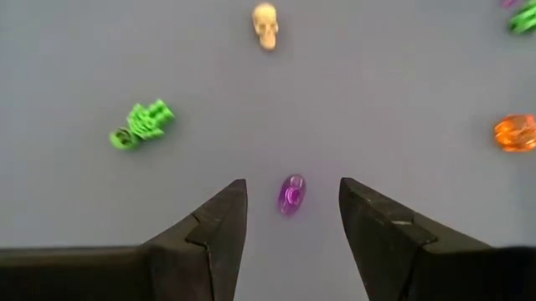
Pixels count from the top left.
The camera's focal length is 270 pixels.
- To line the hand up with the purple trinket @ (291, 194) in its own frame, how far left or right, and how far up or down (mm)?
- You'd move 4 millimetres right and 23 millimetres down.
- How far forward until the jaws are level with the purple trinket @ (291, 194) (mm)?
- Looks like 42 millimetres.
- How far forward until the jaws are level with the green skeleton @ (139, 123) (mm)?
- Looks like 48 millimetres.
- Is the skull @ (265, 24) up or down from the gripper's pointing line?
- Move the gripper up.
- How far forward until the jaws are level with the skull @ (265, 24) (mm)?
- Looks like 80 millimetres.
